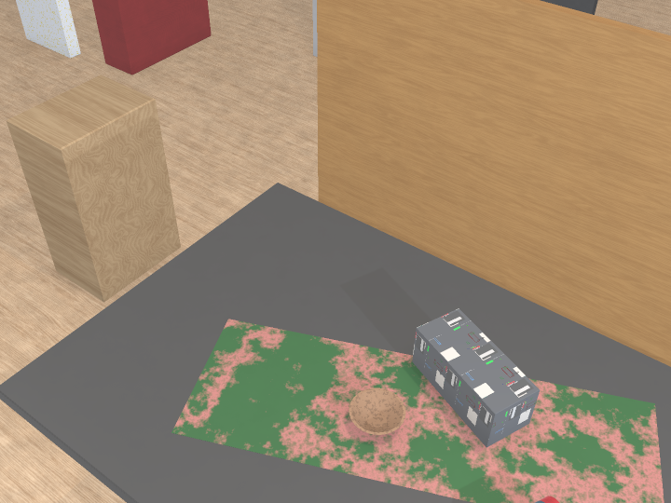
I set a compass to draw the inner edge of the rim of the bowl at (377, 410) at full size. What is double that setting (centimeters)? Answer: 7.4
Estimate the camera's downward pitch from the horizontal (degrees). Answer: 42
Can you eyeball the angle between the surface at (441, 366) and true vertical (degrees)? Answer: 0
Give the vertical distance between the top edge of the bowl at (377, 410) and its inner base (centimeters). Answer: 1.9
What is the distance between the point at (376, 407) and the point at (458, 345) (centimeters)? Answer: 15.1
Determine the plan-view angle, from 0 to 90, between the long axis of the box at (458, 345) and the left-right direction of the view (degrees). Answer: 59
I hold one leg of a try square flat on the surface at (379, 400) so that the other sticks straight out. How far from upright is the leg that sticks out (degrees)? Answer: 39
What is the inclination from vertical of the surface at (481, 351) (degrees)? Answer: 90
